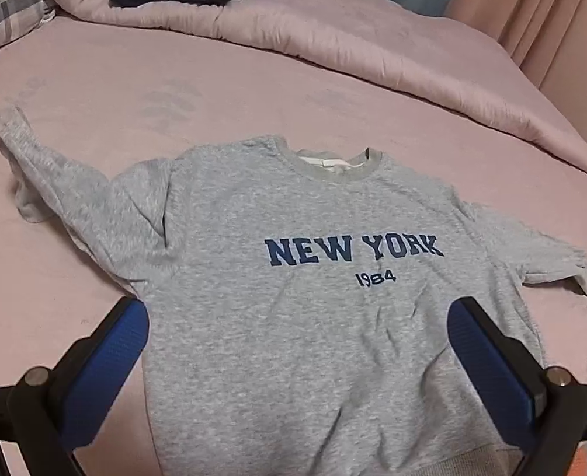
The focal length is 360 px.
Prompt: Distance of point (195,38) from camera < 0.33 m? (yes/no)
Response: No.

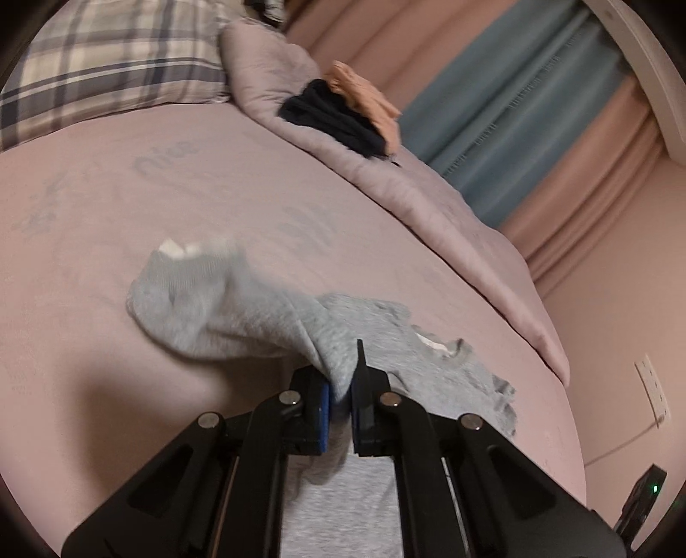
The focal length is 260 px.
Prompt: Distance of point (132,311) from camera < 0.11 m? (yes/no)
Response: No.

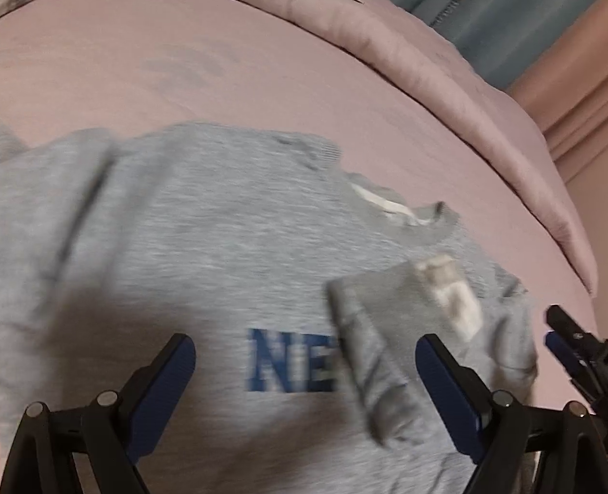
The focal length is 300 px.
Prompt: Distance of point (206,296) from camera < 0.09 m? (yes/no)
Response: No.

